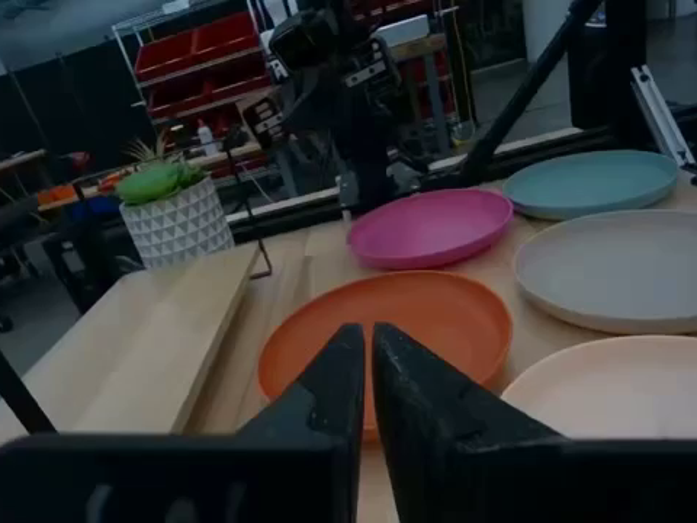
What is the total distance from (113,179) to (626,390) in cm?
313.8

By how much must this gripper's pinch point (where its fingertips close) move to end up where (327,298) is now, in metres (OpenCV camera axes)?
(-0.027, 0.016, 0.348)

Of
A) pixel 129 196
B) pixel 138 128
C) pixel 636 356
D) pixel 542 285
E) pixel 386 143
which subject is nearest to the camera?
pixel 636 356

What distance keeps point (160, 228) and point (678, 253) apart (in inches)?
22.13

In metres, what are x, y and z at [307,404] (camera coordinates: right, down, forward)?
(-0.006, 0.021, 0.067)

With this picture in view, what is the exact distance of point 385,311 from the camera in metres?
0.441

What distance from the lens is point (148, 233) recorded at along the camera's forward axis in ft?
1.986

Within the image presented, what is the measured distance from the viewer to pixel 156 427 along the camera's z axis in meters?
0.302

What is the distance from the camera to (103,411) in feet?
1.094

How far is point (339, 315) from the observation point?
445 mm

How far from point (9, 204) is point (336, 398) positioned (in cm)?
417.7

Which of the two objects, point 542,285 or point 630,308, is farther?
point 542,285

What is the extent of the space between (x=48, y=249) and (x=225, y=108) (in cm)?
158.4

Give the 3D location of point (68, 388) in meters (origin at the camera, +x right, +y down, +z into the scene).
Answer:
(-0.234, 0.106, 0.381)

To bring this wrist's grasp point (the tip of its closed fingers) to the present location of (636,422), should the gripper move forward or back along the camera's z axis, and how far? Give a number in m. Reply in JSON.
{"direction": "forward", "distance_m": 0.161}

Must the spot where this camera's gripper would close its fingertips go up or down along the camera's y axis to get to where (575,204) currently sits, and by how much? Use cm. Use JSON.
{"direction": "up", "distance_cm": 8.5}

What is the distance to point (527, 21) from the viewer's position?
405.3 cm

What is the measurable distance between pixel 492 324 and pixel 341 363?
317 millimetres

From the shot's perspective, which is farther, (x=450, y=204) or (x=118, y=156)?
(x=118, y=156)

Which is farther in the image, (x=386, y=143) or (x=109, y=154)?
(x=109, y=154)

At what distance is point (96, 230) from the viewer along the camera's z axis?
2.742 metres

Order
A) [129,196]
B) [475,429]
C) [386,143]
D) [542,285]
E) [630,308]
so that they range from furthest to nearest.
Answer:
[386,143] > [129,196] > [542,285] > [630,308] > [475,429]

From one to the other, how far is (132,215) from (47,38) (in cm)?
438.4

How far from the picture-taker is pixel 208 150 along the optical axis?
9.468ft

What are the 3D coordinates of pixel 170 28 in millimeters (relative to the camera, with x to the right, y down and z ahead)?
(-1436, -1878, 3735)

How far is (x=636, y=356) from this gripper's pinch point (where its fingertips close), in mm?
281

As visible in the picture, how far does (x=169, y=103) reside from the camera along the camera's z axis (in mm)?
3537
